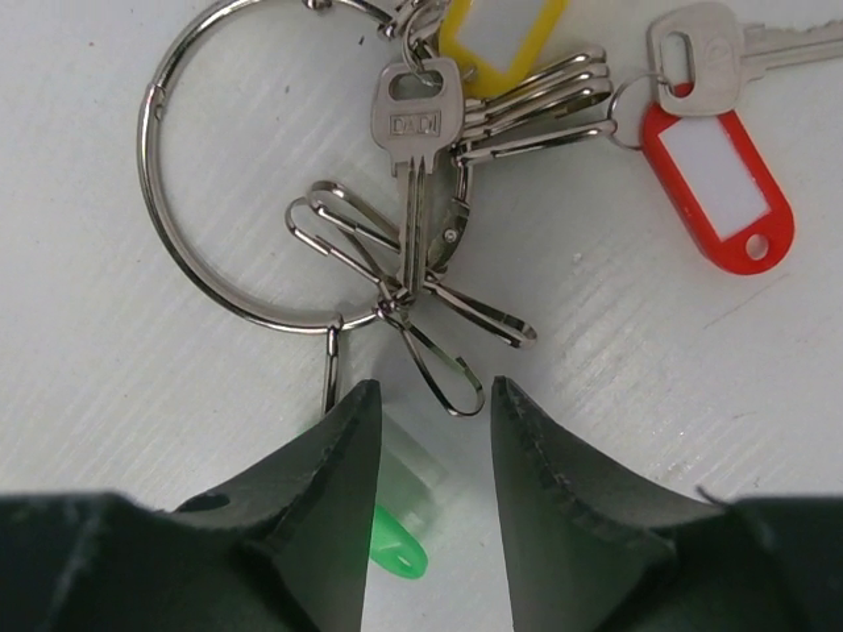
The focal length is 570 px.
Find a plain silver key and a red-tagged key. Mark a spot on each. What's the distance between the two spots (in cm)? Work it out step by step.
Plain silver key: pixel (416, 124), depth ≈ 13.4 cm
Red-tagged key: pixel (719, 183), depth ≈ 13.5 cm
Gap across the image ≈ 7.4 cm
Depth gap = 13.5 - 13.4 = 0.1 cm
Straight-line distance = √(gap across the image² + depth gap²) = √(7.4² + 0.1²) = 7.4 cm
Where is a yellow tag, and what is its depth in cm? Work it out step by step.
Location: (494, 32)
Edges: (439, 48), (540, 48)
Apparent size = 540 - 439 = 101 px
Real size ≈ 2.3 cm
Depth = focal length × real size / apparent size = 570 × 2.3 / 101 = 13.0 cm
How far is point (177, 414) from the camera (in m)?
0.16
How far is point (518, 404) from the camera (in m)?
0.12
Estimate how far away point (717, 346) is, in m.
0.15
